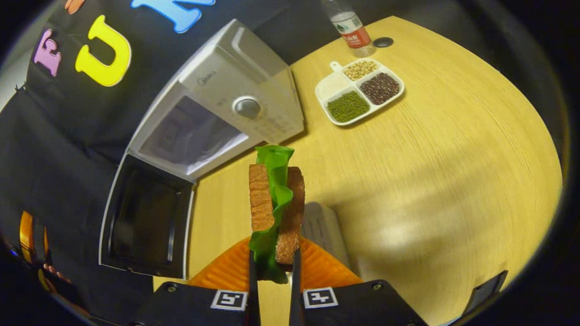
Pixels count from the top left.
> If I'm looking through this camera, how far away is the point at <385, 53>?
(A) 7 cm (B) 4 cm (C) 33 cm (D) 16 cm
(C)
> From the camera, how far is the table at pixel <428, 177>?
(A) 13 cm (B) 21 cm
(B)
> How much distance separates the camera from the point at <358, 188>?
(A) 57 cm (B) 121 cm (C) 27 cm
(C)
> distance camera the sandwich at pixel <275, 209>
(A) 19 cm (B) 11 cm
(B)
